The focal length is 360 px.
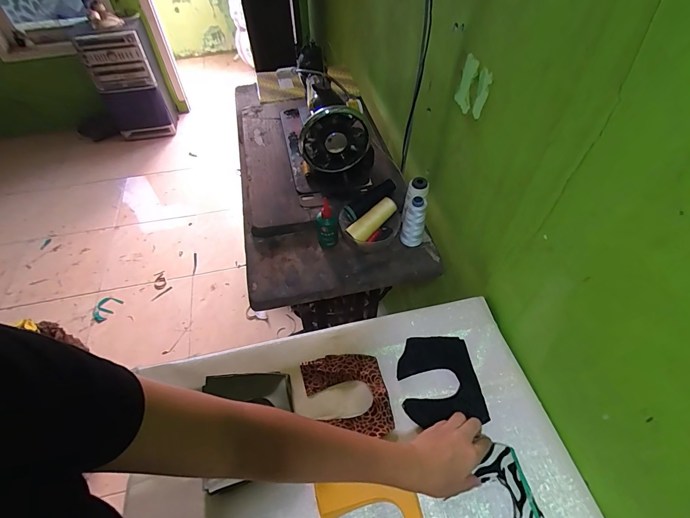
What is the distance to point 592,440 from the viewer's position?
1.529 feet

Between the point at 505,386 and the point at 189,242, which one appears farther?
the point at 189,242

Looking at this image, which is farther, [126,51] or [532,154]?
[126,51]

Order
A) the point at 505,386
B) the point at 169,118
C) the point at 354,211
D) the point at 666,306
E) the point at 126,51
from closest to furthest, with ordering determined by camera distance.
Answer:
the point at 666,306, the point at 505,386, the point at 354,211, the point at 126,51, the point at 169,118

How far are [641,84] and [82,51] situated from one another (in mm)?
2733

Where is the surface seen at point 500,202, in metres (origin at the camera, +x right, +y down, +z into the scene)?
(0.254, -0.092, 0.584)

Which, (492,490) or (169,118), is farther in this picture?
(169,118)

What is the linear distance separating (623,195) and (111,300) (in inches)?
71.85

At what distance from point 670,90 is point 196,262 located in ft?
5.75

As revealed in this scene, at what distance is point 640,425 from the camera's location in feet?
1.25

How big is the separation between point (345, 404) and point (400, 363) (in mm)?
110

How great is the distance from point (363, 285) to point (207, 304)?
108.7cm

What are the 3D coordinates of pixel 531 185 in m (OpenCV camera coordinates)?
(0.254, -0.100, 0.487)

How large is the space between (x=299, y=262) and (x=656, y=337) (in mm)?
556

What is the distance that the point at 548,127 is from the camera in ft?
1.45

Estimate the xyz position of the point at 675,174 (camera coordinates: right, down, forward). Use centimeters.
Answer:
(28.3, -7.2, 30.6)

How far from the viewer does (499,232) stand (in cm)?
59.5

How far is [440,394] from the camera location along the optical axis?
0.56 m

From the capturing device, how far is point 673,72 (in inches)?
11.66

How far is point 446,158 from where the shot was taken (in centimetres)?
73.6

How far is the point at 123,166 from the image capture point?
89.13 inches

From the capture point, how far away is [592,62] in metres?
0.37

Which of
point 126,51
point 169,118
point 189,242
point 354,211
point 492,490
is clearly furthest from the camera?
point 169,118
